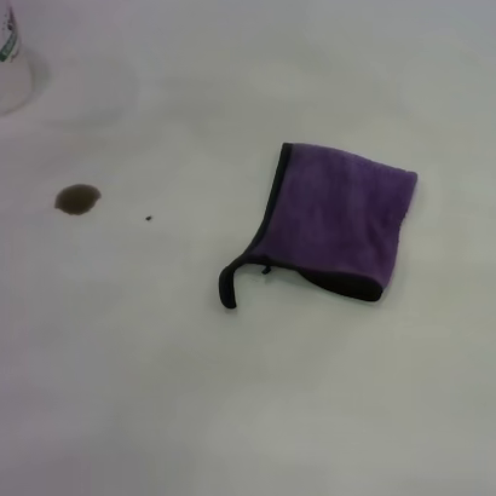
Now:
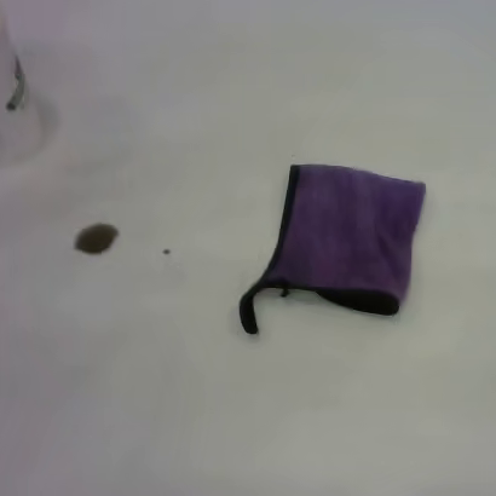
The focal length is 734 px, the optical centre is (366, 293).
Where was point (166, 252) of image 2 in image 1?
[148, 218]
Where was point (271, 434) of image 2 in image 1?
[242, 411]
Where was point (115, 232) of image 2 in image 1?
[97, 195]
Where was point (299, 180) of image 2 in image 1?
[290, 159]
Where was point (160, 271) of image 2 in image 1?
[141, 238]
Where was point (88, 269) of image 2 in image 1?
[68, 229]
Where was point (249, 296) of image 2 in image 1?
[230, 271]
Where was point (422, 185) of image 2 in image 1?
[414, 175]
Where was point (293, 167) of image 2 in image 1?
[285, 145]
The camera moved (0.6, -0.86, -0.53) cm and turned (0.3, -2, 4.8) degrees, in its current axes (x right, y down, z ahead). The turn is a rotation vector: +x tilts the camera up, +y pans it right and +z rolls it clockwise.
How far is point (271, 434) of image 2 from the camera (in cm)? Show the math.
In image 1: (242, 411)
Lens distortion: small
With the camera's turn undone = (242, 411) rotated by (-0.3, 2, -4.8) degrees = (278, 423)
Shift in y = 423 − 434 = -11 px
Pixels from centre = 423 − 293 = 130 px
Depth = (focal length × move down − pixels from centre × move ahead) / shift = (734 × (-0.86) − 130 × (-0.53)) / (-11) = (-631.24 − (-68.9)) / (-11) = -562.34 / (-11) = 51.1 cm
